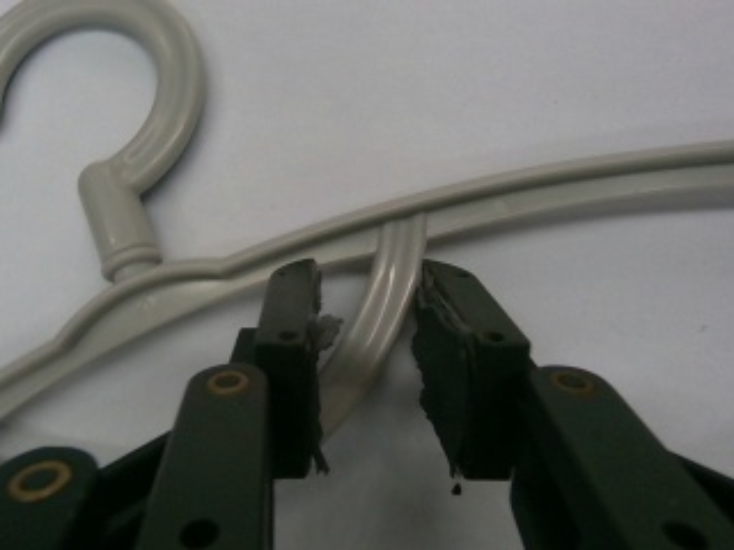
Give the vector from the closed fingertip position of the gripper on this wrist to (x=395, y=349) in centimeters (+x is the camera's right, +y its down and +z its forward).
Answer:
(0.7, 1.1, 0.2)

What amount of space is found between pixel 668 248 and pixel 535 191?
3.5 centimetres

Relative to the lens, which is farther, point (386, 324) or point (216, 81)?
point (216, 81)

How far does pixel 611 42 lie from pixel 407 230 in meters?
0.072

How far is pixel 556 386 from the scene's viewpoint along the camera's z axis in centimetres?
7.0

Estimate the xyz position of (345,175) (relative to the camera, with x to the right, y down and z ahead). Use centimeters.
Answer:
(-0.6, -2.4, 12.1)

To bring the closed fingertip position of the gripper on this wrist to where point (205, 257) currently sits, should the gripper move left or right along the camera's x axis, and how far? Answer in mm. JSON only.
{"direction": "left", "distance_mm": 35}

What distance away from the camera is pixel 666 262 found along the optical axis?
0.389ft

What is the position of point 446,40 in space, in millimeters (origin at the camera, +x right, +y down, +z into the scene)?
(19, -59, 126)

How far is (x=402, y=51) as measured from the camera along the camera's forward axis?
0.411 feet

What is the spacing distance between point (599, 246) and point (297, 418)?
0.275 ft

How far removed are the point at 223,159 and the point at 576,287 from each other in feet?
0.292

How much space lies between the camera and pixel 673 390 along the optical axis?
11.5 cm

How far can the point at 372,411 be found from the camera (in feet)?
0.371

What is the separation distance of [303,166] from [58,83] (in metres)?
0.070

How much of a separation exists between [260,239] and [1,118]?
78 millimetres

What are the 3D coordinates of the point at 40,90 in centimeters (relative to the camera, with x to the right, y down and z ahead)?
(-8.6, -4.9, 12.4)

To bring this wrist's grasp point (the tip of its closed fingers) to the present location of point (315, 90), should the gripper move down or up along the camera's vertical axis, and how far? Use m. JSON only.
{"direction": "up", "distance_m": 0.053}

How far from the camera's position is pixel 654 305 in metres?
0.117

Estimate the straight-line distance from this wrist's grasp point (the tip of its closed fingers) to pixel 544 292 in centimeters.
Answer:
4.1

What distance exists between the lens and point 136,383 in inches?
4.49

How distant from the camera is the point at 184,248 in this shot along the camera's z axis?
0.388ft

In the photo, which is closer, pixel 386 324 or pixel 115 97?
pixel 386 324

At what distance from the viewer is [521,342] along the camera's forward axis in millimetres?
72
